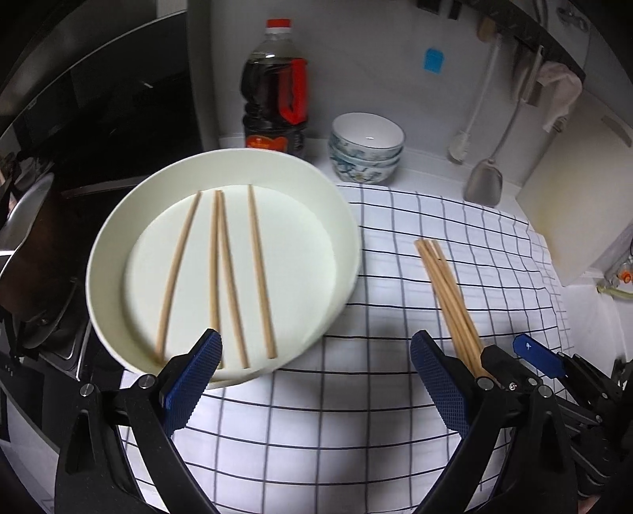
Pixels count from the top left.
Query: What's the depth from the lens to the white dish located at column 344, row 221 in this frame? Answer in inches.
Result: 9.6 in
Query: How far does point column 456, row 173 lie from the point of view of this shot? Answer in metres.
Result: 0.438 m
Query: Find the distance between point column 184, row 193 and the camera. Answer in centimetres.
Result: 29.8 cm
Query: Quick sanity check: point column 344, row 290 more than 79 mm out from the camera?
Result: Yes
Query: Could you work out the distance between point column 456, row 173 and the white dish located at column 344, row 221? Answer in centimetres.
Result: 36.9 cm
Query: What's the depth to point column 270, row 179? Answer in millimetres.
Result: 313 mm
